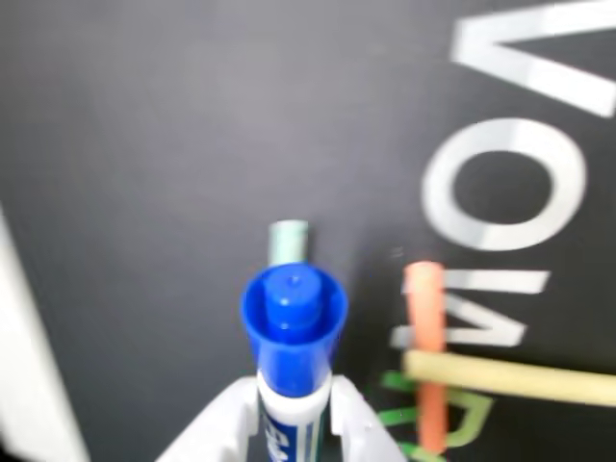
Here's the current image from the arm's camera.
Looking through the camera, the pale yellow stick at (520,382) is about 10 cm away.
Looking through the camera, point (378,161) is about 10 cm away.
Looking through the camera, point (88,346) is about 16 cm away.
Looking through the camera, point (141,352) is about 16 cm away.
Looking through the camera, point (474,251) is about 10 cm away.
